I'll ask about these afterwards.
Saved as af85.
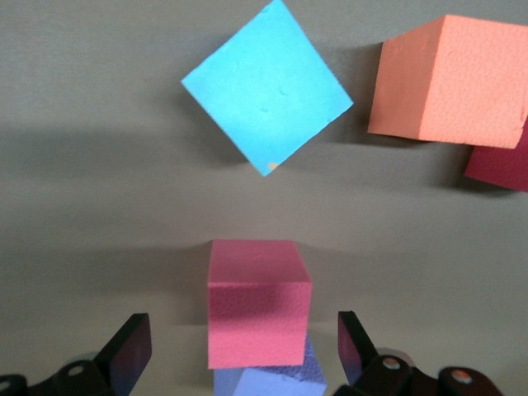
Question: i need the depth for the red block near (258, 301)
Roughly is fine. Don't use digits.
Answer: Eighteen centimetres.

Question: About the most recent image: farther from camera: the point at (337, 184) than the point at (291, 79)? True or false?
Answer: True.

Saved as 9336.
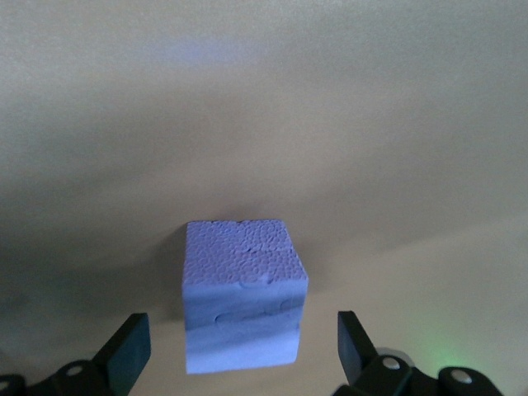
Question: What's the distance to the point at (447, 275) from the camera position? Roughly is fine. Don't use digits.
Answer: Twenty-four centimetres.

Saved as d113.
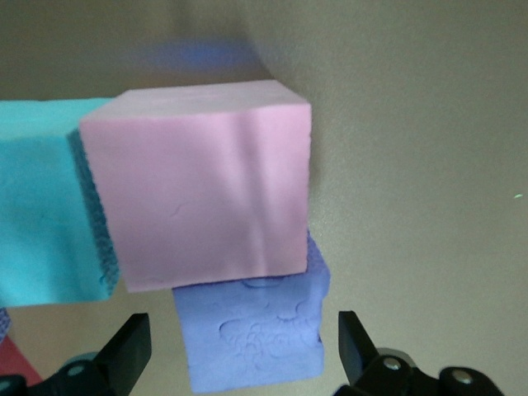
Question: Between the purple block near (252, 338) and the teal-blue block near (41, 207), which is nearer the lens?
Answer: The teal-blue block.

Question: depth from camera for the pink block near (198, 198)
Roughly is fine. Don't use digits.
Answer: Ten centimetres.

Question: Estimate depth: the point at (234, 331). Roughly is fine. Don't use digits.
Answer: Twelve centimetres.

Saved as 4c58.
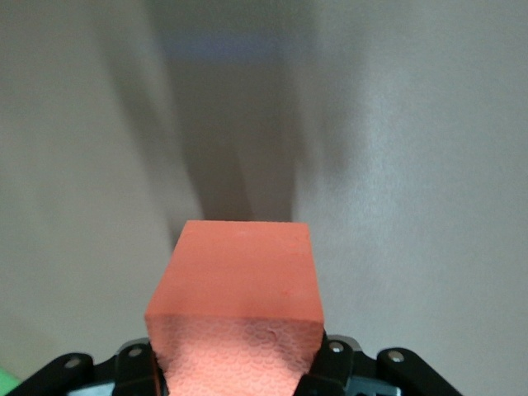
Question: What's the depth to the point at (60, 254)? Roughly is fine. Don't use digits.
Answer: Twenty-six centimetres.

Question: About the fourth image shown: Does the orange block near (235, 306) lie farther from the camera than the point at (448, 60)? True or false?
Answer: False.

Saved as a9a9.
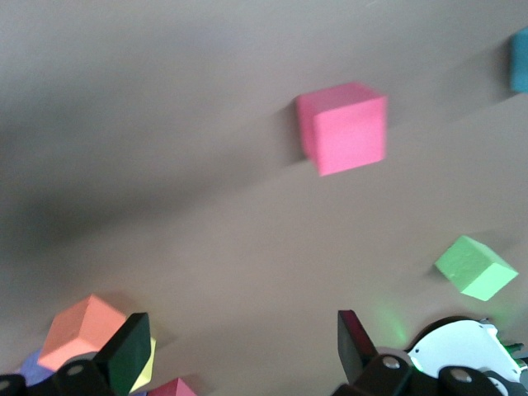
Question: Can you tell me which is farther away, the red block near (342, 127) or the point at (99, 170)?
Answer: The point at (99, 170).

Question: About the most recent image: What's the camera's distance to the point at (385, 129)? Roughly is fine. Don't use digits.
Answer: Thirty-four centimetres.

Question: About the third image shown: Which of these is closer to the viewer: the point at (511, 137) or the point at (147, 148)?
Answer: The point at (147, 148).

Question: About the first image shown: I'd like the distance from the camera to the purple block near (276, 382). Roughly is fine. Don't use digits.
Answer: Twenty centimetres.

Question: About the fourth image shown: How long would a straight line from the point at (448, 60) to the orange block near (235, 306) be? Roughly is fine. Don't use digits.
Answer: Sixteen centimetres.

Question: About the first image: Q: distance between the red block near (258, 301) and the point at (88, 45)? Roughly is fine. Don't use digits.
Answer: Eighteen centimetres.

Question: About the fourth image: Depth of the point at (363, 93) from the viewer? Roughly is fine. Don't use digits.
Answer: Eighteen centimetres.

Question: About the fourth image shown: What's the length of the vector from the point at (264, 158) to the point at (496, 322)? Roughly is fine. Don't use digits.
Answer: Twenty centimetres.

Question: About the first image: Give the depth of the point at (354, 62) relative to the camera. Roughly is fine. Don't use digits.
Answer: Twenty-one centimetres.

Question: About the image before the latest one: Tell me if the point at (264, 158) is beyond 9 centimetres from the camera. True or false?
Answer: True.

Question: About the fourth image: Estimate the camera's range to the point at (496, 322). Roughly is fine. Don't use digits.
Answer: Twenty-three centimetres.

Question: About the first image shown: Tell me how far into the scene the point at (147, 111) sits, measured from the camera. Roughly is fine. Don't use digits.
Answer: Twenty centimetres.

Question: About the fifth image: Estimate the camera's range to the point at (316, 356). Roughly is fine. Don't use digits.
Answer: Fifty-six centimetres.

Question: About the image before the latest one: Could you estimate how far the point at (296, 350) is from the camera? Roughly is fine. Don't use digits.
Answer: Eleven centimetres.

